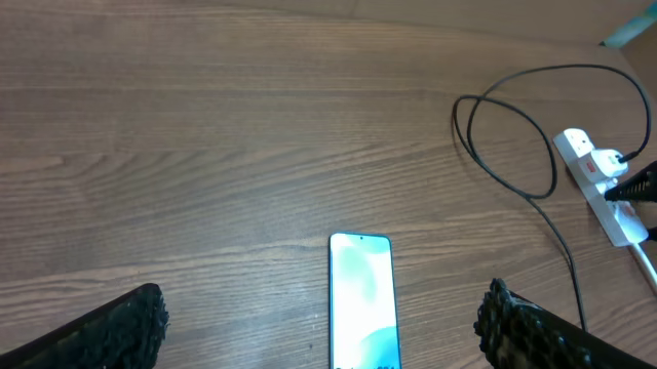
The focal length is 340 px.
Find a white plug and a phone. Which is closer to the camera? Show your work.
White plug: at (601, 165), depth ≈ 52.0 cm
Phone: at (365, 349), depth ≈ 34.1 cm
Compare the depths: 34.1 < 52.0
Closer to the camera: phone
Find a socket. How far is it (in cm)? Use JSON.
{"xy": [623, 227], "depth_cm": 51.4}
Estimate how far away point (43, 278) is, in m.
0.292
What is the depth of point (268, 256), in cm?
35.9
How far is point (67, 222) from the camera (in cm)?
31.5
